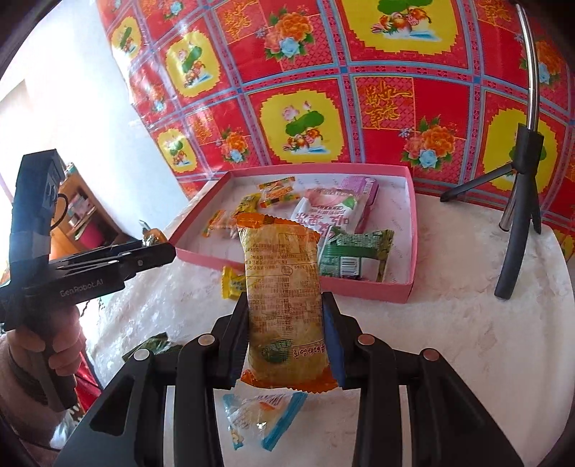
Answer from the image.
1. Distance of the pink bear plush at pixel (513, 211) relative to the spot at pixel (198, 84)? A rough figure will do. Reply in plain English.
I can't find the pink bear plush in this picture.
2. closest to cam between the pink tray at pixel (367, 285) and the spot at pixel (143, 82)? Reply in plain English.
That's the pink tray at pixel (367, 285).
